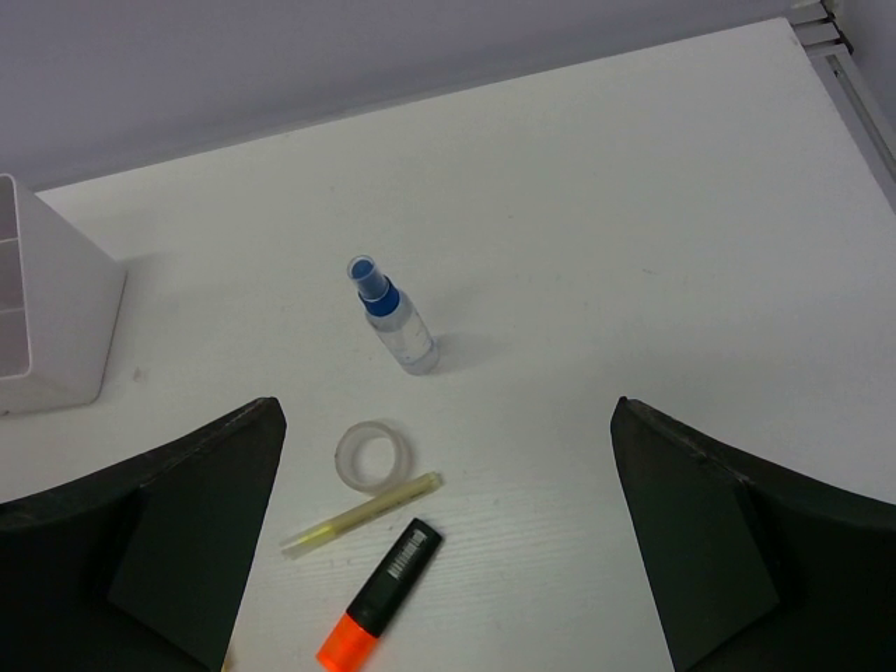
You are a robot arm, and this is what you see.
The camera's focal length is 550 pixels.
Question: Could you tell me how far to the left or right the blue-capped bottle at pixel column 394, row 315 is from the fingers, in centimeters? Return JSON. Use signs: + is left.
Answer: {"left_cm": 3.2}

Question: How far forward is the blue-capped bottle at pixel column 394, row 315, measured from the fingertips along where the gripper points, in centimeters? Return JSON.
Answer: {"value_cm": 15.5}

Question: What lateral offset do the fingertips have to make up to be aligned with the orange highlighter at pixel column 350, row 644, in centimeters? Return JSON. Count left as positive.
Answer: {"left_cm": 5.7}

